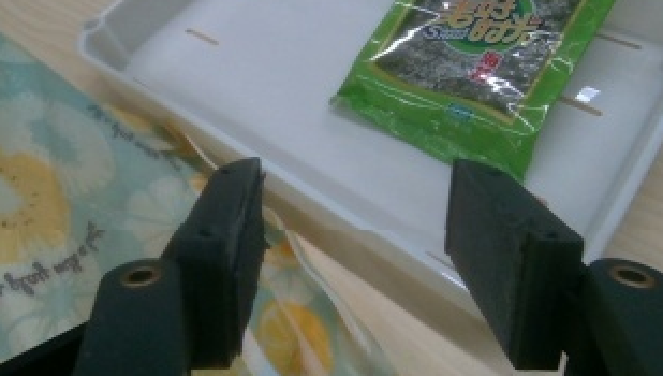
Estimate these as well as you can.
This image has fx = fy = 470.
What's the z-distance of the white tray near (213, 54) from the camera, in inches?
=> About 12 in
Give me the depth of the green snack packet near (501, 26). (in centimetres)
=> About 25 cm
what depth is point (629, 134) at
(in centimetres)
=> About 24 cm
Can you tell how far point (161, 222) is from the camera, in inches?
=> About 7 in
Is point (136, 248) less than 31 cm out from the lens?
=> Yes
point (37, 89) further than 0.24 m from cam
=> No
